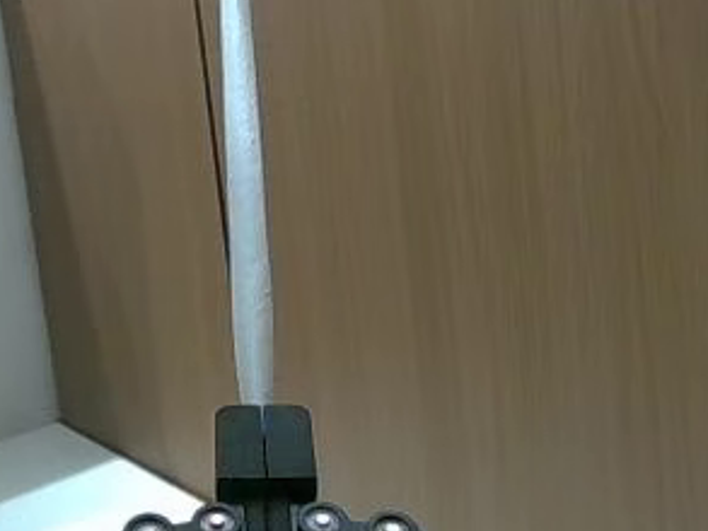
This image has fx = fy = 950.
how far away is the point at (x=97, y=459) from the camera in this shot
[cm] Roughly 86.0 centimeters
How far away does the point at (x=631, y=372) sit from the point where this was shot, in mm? Roughly 453 millimeters
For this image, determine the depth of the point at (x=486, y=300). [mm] Roughly 507 millimeters
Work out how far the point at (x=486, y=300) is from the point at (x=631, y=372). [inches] Roughly 3.3 inches
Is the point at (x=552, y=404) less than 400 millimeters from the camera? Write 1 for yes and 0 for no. 0
